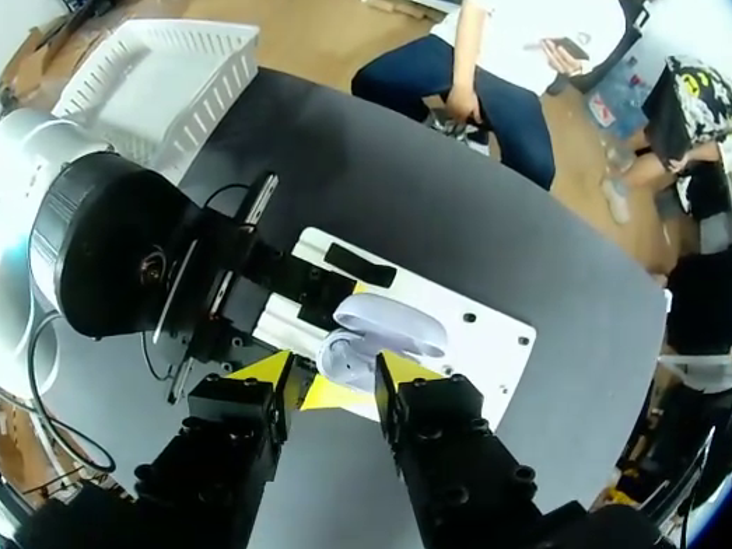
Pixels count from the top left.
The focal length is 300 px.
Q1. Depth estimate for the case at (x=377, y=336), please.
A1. 12.2 centimetres

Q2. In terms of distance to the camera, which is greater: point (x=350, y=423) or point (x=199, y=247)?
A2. Point (x=350, y=423)

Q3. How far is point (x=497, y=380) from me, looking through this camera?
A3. 30.3 centimetres

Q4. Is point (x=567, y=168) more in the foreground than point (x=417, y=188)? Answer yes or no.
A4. No

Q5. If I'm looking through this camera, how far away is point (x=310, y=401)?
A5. 12.7 centimetres

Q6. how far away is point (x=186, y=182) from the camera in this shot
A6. 30.4 centimetres

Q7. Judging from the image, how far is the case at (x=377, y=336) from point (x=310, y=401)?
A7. 4.5 centimetres

